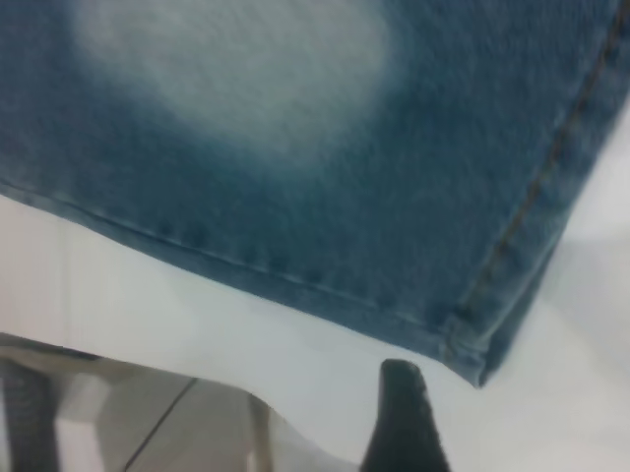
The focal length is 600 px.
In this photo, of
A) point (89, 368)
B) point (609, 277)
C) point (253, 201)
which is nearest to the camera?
point (609, 277)

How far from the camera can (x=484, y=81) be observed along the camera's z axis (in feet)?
0.725

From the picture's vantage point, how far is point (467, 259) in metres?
0.232

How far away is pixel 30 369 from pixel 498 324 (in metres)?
0.327

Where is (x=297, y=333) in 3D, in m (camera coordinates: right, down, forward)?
(-0.006, 0.044, 0.282)

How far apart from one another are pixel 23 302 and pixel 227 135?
0.691 feet

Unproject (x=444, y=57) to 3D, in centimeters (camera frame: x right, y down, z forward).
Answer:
(5.1, -6.9, 22.6)

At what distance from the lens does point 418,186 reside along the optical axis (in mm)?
238

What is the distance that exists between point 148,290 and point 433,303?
0.547 ft

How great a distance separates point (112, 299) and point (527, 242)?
0.236 m

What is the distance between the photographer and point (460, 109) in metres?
0.227

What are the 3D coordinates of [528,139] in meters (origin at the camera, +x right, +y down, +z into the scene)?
(0.078, -0.037, 0.216)

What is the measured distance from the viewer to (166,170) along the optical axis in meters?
0.309

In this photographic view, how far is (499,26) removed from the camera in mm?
216

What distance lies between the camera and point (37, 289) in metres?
0.388

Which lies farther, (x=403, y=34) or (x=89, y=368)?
(x=89, y=368)

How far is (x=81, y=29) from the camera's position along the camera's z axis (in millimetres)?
321

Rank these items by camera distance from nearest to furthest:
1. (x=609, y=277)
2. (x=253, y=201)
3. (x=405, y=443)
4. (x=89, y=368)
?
(x=405, y=443) < (x=609, y=277) < (x=253, y=201) < (x=89, y=368)

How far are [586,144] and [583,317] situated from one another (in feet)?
0.200

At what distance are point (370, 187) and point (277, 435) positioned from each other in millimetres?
136

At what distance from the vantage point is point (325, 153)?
25.9 centimetres
